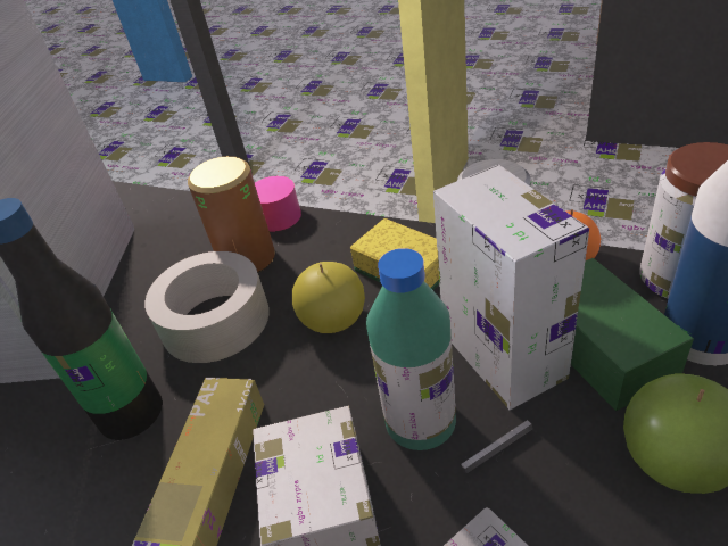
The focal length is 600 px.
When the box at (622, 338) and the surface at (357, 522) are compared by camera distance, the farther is the box at (622, 338).
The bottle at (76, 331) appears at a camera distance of 18 inches.
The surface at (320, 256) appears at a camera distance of 27 inches.
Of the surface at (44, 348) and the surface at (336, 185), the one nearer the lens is the surface at (44, 348).
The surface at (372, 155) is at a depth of 92 inches.
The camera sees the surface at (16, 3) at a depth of 23 inches.
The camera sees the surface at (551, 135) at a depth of 89 inches.
